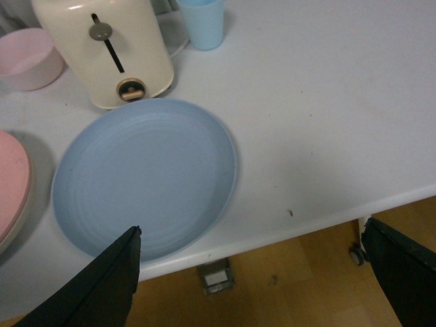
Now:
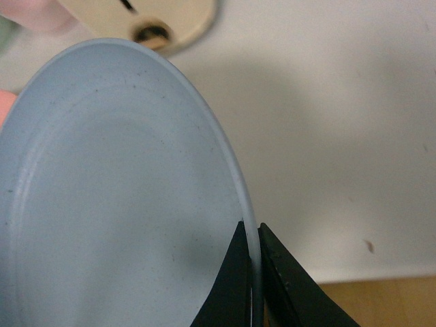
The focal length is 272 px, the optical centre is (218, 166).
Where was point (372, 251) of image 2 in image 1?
[292, 215]
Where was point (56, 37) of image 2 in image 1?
[39, 93]
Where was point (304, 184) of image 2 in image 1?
[245, 180]
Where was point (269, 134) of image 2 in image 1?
[219, 152]
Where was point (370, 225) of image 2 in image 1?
[289, 200]
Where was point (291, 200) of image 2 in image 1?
[238, 191]
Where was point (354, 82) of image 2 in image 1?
[267, 121]
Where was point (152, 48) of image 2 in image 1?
[132, 99]
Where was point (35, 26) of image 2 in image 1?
[18, 85]
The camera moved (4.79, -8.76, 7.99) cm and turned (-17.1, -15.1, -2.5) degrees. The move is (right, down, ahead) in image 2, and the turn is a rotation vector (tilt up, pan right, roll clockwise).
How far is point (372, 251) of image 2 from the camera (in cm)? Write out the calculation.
Match in image 1: (292, 215)
Lens distortion: small
Corrected for the turn = (292, 215) rotated by (17.1, 15.1, 2.5) degrees = (375, 139)
Parallax in y = 139 - 251 = -112 px
Pixels from centre = 139 - 166 = -27 px
Depth = (focal length * move down - pixels from centre * move ahead) / parallax = (272 * (-8.76) - (-27) * 7.99) / (-112) = (-2382.72 - (-215.73)) / (-112) = -2166.99 / (-112) = 19.3 cm
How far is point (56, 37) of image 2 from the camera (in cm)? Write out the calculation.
Match in image 1: (39, 93)
Lens distortion: small
Corrected for the turn = (39, 93) rotated by (17.1, 15.1, 2.5) degrees = (118, 5)
Parallax in x = 118 - 56 = 62 px
Pixels from centre = 118 - 218 = -100 px
Depth = (focal length * move right - pixels from centre * move ahead) / parallax = (272 * 4.79 - (-100) * 7.99) / 62 = (1302.88 - (-799)) / 62 = 2101.88 / 62 = 33.9 cm
